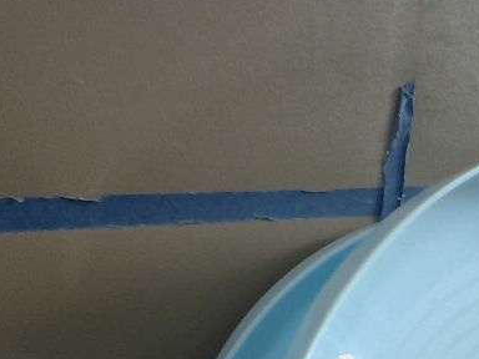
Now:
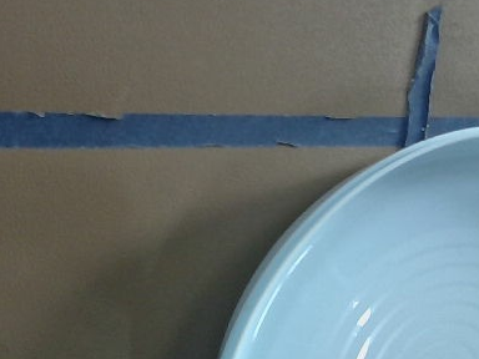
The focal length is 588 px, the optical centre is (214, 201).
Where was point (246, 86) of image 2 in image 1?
[222, 165]
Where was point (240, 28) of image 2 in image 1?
[216, 109]
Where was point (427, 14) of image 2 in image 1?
[400, 89]
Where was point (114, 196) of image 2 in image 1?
[93, 275]
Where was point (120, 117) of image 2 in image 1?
[99, 199]
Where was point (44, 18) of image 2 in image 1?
[23, 108]
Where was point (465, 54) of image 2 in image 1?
[440, 125]
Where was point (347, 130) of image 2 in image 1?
[323, 202]
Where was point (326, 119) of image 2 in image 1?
[302, 192]
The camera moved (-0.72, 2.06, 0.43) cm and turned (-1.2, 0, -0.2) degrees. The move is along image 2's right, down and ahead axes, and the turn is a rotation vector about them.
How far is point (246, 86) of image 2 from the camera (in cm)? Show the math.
Same point in image 1: (222, 165)
Lens distortion: small
Corrected for the turn = (222, 165) rotated by (1.2, 0, 0.2) degrees = (222, 153)
Shift in y = 153 - 86 = 67 px
Pixels from centre = 153 - 201 = -48 px
Depth = (focal length * move down - pixels from centre * move ahead) / shift = (588 * 2.06 - (-48) * 0.43) / 67 = (1211.28 - (-20.64)) / 67 = 1231.92 / 67 = 18.4 cm
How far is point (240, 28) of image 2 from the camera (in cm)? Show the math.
Same point in image 1: (216, 109)
Lens distortion: small
Corrected for the turn = (216, 109) rotated by (1.2, 0, 0.2) degrees = (216, 96)
Shift in y = 96 - 28 = 68 px
Pixels from centre = 96 - 201 = -105 px
Depth = (focal length * move down - pixels from centre * move ahead) / shift = (588 * 2.06 - (-105) * 0.43) / 68 = (1211.28 - (-45.15)) / 68 = 1256.43 / 68 = 18.5 cm
